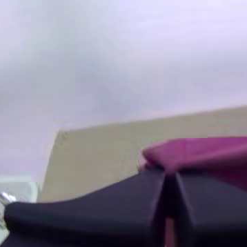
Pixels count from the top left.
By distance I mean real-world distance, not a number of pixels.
The straight-line distance between the spot at pixel (45, 14) and the spot at pixel (232, 33) is 404 millimetres.
Between the spot at pixel (189, 128) and the spot at pixel (65, 50), the distance is 322 millimetres.
distance from the spot at pixel (16, 94) to the spot at pixel (4, 81) is roughly 47 millimetres
From where the picture was taken, the spot at pixel (232, 33) is about 450 millimetres away.
The camera sees the spot at pixel (45, 14) at a depth of 443 millimetres.
